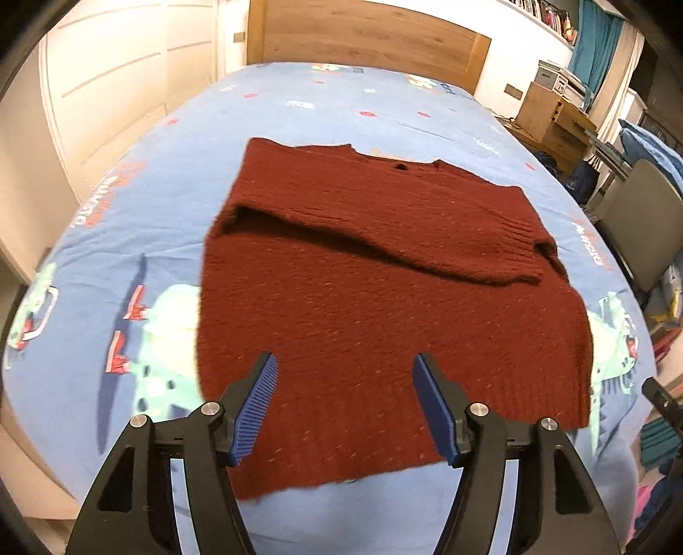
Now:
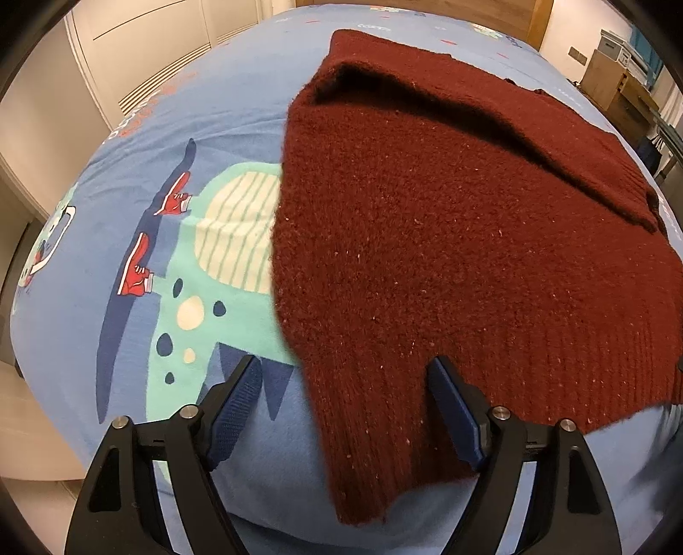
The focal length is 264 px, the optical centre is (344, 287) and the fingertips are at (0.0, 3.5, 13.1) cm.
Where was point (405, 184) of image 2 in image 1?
[272, 306]
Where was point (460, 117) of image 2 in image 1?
[326, 234]
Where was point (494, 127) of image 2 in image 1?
[350, 240]
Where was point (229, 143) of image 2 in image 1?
[168, 264]
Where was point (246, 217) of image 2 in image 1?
[182, 328]
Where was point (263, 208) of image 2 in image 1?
[190, 323]
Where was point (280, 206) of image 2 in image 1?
[197, 327]
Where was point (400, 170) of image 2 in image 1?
[270, 294]
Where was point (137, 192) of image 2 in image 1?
[108, 294]
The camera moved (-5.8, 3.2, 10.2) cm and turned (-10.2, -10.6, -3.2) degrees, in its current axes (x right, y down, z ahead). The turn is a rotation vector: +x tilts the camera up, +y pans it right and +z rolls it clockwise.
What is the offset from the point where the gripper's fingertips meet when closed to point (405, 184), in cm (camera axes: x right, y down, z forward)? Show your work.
Same point in image 1: (272, 306)
Lens distortion: too large to triangulate
Depth by eye: about 14.2 cm
Right of the camera: about 3.5 cm
Down from the camera: about -6.0 cm
From the fingertips = (right, down, depth) - fingertips = (3.5, -6.0, 14.2) - (0.0, 3.5, 13.1) = (3.5, -9.5, 1.1) cm
Between the fingers? no
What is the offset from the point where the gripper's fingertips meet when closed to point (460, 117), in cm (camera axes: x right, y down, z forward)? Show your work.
Same point in image 1: (326, 234)
Lens distortion: too large to triangulate
Depth by eye: about 16.6 cm
Right of the camera: about 9.4 cm
Down from the camera: about -13.9 cm
From the fingertips = (right, down, depth) - fingertips = (9.4, -13.9, 16.6) - (0.0, 3.5, 13.1) = (9.4, -17.4, 3.5) cm
Between the fingers? no
